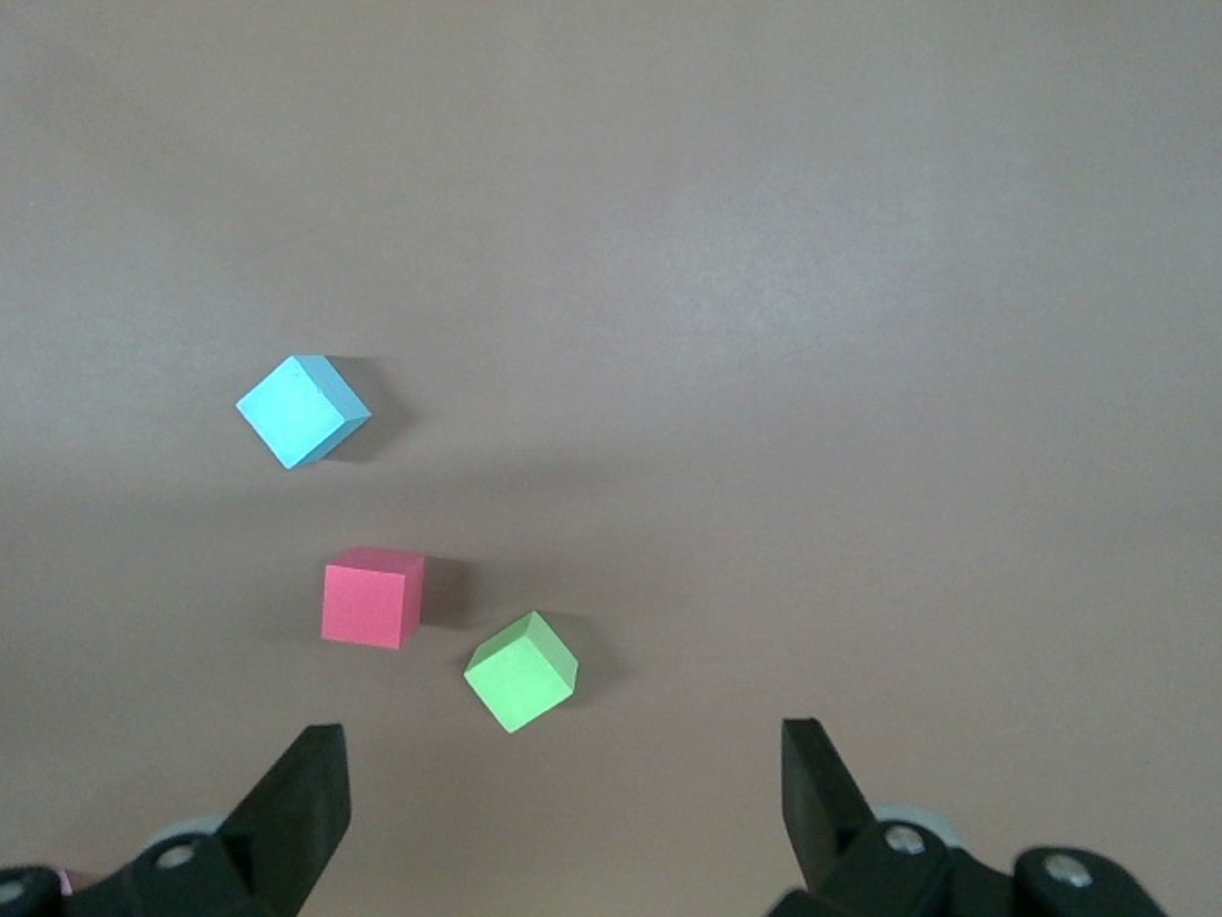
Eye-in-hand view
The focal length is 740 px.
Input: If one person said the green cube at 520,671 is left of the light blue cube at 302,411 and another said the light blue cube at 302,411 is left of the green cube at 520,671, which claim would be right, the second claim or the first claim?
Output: the second claim
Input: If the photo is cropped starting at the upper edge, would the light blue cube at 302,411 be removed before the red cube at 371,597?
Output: yes
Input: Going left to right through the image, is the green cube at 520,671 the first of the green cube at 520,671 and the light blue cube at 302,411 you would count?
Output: no
